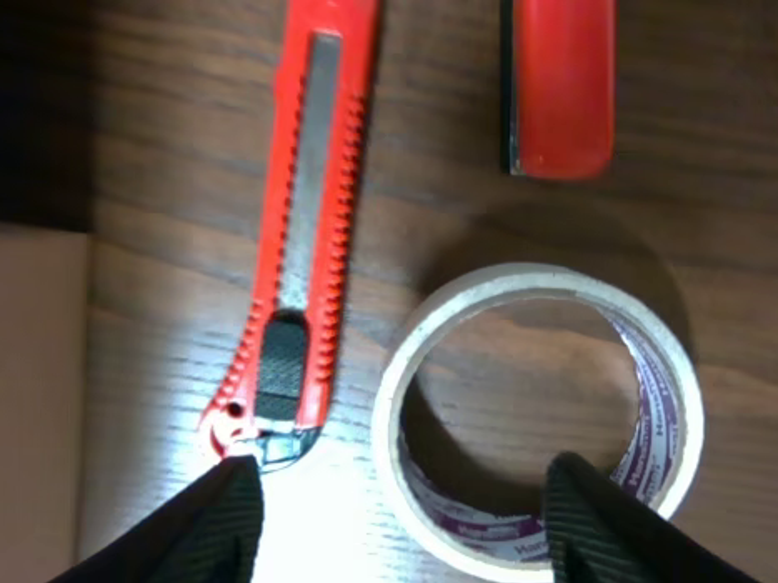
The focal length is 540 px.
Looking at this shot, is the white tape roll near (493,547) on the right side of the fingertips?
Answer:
yes
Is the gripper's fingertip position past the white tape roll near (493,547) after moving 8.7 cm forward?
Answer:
yes
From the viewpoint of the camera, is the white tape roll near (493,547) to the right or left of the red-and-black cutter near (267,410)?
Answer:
right
